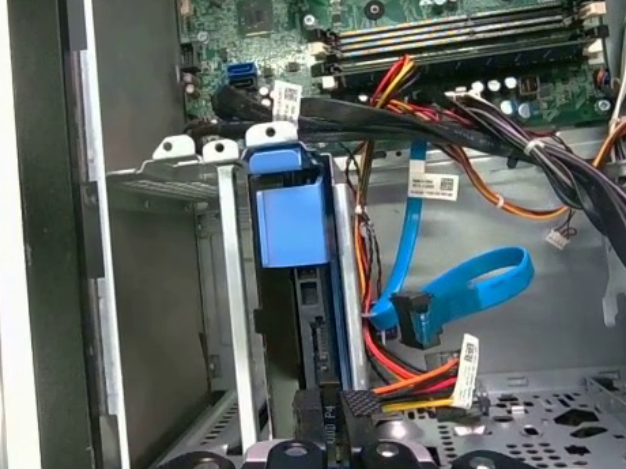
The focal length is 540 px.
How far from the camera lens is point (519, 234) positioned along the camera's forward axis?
1.056ft

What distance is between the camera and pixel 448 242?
0.327 m

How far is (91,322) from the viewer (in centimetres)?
17.4

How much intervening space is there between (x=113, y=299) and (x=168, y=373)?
0.310 feet

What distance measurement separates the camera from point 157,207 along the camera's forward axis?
27.7 centimetres

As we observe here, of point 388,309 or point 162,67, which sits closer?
point 388,309

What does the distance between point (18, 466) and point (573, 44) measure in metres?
0.429

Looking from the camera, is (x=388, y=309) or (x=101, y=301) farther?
(x=388, y=309)

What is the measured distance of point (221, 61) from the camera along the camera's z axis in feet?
1.061

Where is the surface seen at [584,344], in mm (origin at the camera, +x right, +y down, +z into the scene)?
(157, 64, 318)

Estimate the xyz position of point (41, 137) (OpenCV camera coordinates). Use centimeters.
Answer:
(-8.8, -3.1, 17.0)

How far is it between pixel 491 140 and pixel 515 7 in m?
0.099

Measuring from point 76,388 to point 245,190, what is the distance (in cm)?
8.4

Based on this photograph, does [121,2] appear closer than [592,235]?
Yes

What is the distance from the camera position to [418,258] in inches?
12.96

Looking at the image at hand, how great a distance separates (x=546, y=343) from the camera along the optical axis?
1.053ft

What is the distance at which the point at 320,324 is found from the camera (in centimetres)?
18.4
